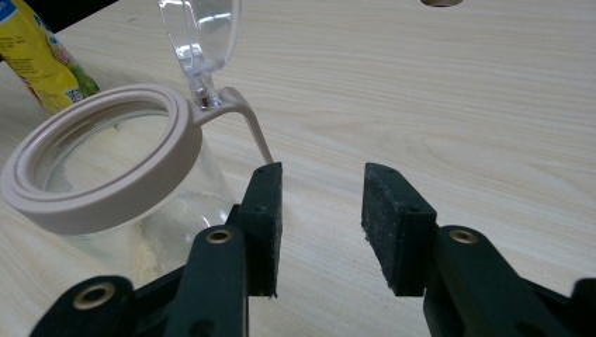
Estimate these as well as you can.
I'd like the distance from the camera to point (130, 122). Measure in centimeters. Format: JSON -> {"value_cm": 16.6}
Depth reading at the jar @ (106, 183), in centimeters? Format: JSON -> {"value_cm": 10.8}
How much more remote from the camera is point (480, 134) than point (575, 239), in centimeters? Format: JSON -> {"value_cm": 5.9}
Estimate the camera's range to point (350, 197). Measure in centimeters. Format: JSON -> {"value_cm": 20.4}
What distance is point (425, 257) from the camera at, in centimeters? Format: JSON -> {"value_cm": 7.8}
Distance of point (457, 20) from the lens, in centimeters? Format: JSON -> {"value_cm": 34.0}
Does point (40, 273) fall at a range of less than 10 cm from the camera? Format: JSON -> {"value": false}
